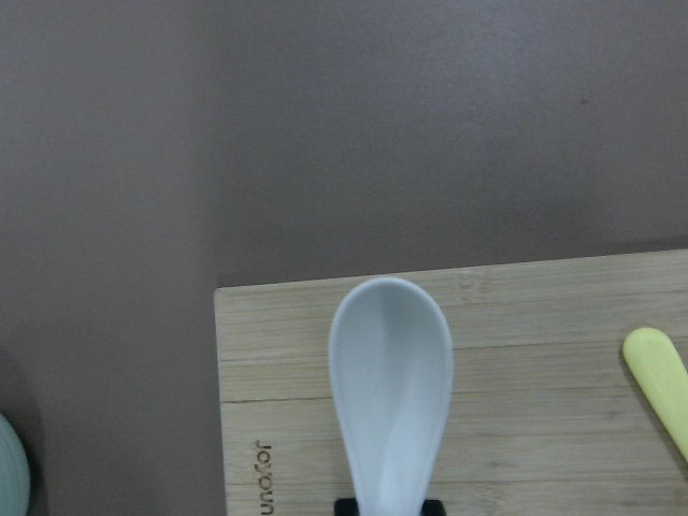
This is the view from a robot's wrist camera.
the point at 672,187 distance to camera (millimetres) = 263
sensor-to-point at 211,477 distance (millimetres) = 295
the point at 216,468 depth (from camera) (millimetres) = 295
